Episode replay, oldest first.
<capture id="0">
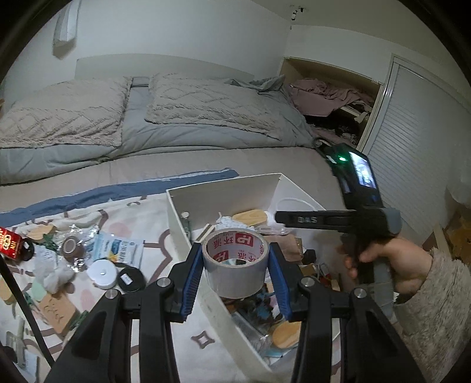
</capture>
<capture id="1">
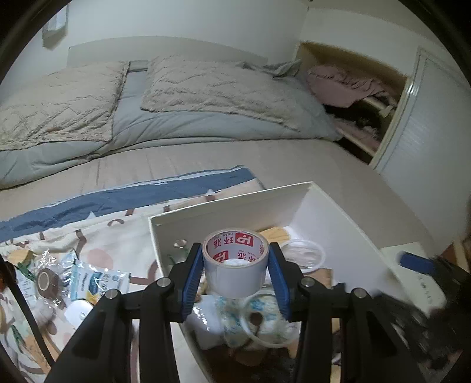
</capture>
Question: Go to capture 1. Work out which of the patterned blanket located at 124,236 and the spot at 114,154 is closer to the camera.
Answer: the patterned blanket located at 124,236

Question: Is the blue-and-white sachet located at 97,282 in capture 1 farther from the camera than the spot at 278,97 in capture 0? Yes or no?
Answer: no

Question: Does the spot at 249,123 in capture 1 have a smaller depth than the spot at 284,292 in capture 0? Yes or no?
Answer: no

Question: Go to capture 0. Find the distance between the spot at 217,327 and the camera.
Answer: ~199 mm

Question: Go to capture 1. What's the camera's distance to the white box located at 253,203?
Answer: ~257 mm

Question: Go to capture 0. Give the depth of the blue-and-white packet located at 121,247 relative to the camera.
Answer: ~274 mm

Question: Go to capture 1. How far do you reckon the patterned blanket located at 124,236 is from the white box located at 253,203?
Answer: ~211 mm

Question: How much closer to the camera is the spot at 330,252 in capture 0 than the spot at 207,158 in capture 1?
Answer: 205 mm

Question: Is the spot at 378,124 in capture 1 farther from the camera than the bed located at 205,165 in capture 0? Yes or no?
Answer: yes

